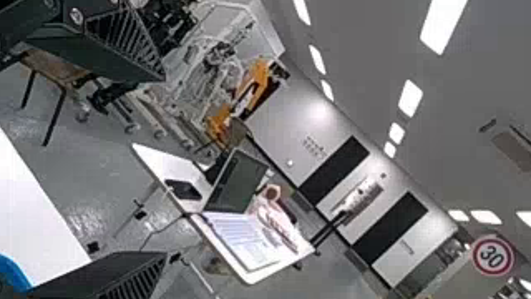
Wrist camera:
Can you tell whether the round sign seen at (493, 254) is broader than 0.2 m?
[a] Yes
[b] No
[a]
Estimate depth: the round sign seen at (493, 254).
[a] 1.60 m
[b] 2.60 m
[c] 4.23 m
[c]
